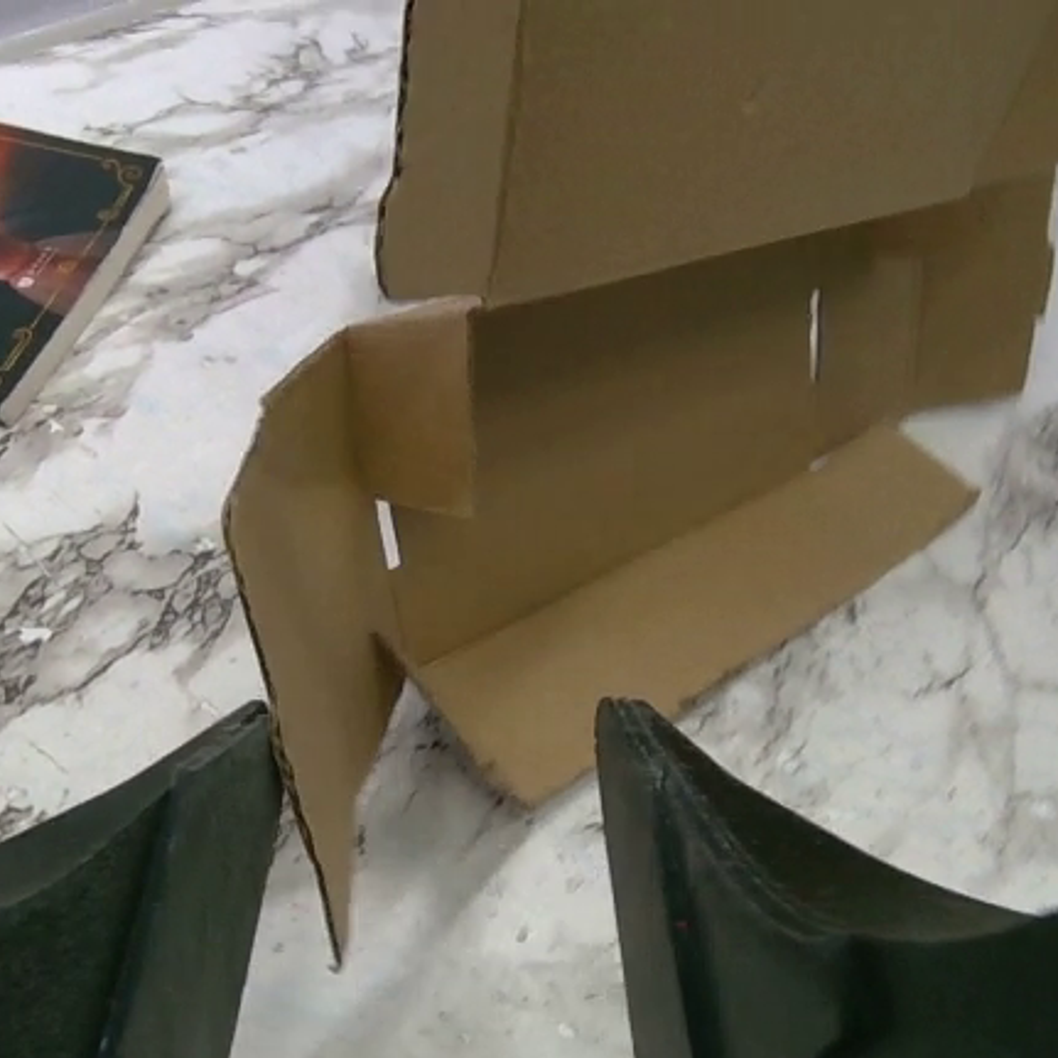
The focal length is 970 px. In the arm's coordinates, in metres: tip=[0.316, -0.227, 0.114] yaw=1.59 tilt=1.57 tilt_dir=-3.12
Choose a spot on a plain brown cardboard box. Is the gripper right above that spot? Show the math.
Plain brown cardboard box: pixel (583, 501)
Where the gripper would land: (415, 958)
Gap right in the image ≈ 0.038 m
Gap up in the image ≈ 0.103 m
Image right, in the arm's axes = (cos(yaw), sin(yaw)) = (cos(1.59), sin(1.59)) = (-0.019, 1.000)
Image up, in the arm's axes = (-sin(yaw), cos(yaw)) = (-1.000, -0.019)
Move = gap right * image right + gap up * image up = 0.038 * (-0.019, 1.000) + 0.103 * (-1.000, -0.019) = (-0.104, 0.036) m
Goal = tip + move = (0.316, -0.227) + (-0.104, 0.036) = (0.212, -0.191) m
Length of the move = sqrt((-0.104)^2 + 0.036^2) = 0.110 m
Lined up (within 0.02 m)? 0.110 >= 0.02, so no
